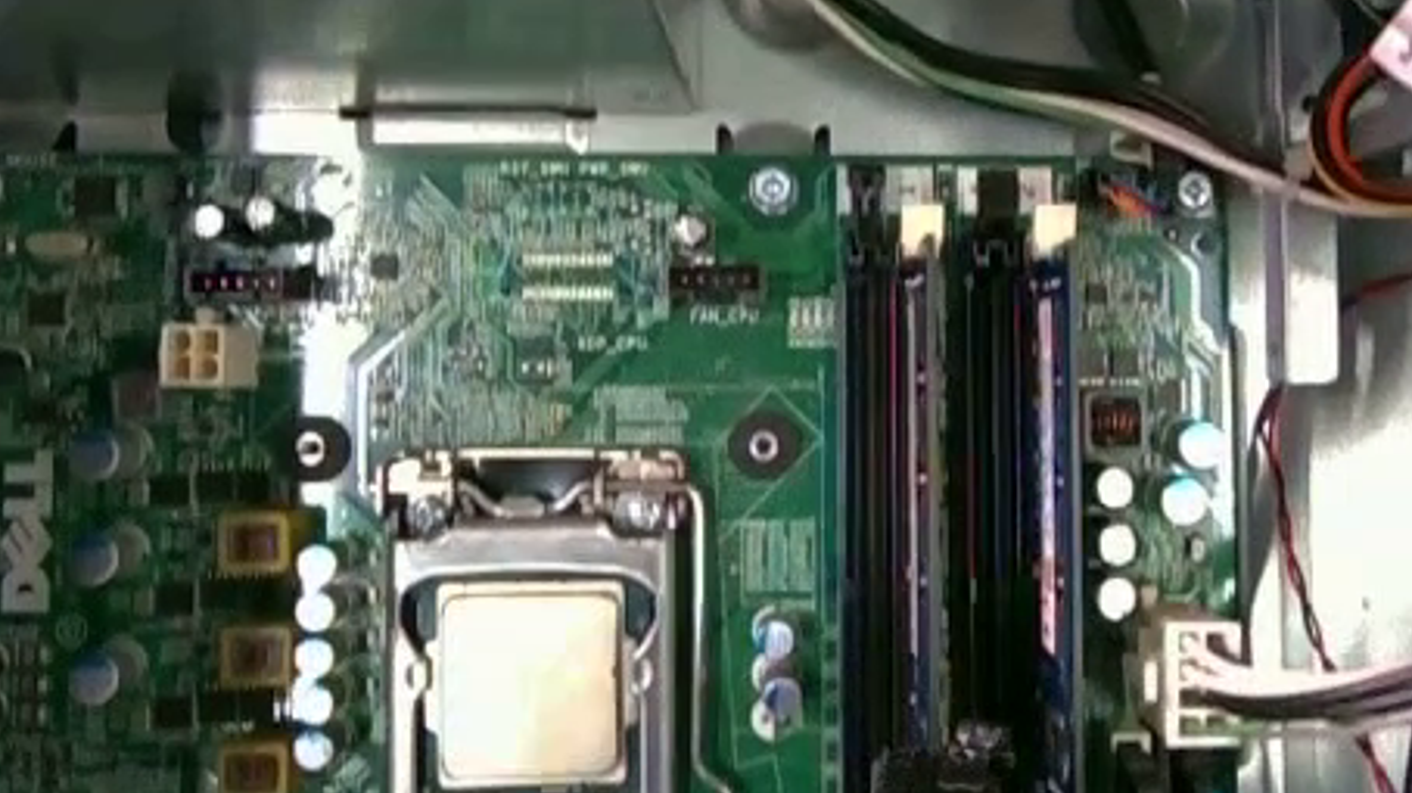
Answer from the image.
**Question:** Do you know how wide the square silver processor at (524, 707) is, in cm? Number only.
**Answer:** 3

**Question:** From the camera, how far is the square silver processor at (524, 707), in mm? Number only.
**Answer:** 199

